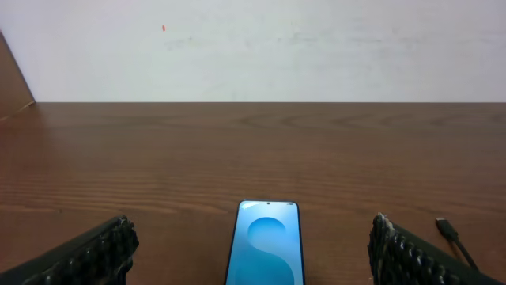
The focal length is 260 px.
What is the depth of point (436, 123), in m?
0.520
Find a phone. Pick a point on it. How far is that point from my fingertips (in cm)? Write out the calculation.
Where the fingertips would meet: at (252, 233), depth: about 9.5 cm
Phone: at (266, 260), depth: about 25.5 cm
Ahead = object depth - fingertip depth = 25.5 - 9.5 = 16.0 cm
Right of the fingertips: about 1.2 cm
Down from the fingertips: about 8.3 cm
Straight-line distance = sqrt(ahead^2 + right^2 + down^2) = sqrt(16.0^2 + 1.2^2 + 8.3^2) = 18.1 cm
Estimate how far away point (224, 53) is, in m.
0.561
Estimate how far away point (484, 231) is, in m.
0.291
